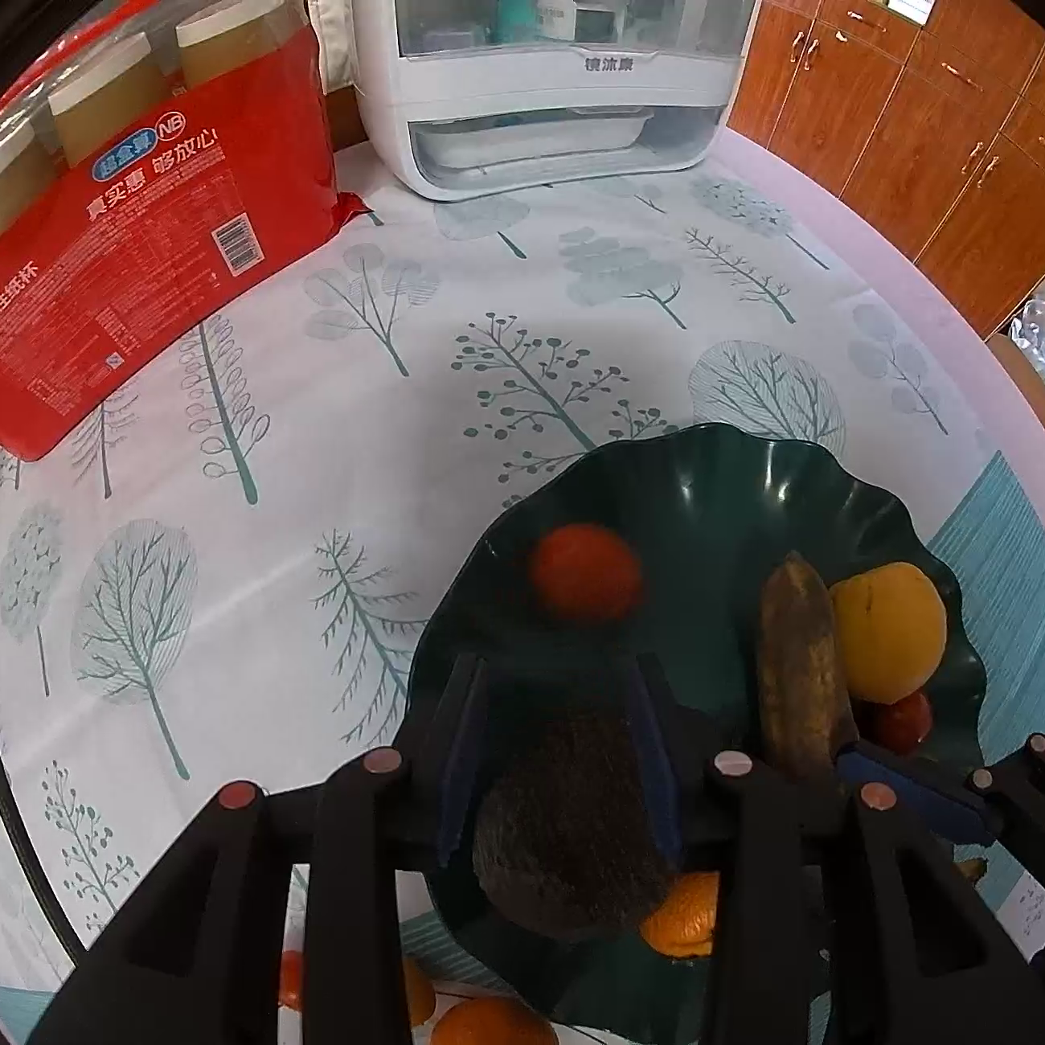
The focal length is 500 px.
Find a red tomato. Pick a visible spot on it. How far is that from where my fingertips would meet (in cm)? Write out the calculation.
Where the fingertips would meet: pixel (548, 673), depth ≈ 13.1 cm
Red tomato: pixel (586, 571), depth ≈ 15.9 cm
Ahead = object depth - fingertip depth = 15.9 - 13.1 = 2.8 cm
Right of the fingertips ≈ 1.2 cm
Down from the fingertips ≈ -2.6 cm
Straight-line distance = √(ahead² + right² + down²) = √(2.8² + 1.2² + (-2.6)²) = 4.0 cm
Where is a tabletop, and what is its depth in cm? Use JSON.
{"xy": [313, 403], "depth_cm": 20.7}
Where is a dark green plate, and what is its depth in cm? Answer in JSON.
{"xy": [715, 475], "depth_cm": 18.3}
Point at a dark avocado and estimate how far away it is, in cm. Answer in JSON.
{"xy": [570, 837], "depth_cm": 10.3}
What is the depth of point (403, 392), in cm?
21.1
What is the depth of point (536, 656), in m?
0.163
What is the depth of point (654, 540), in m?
0.180
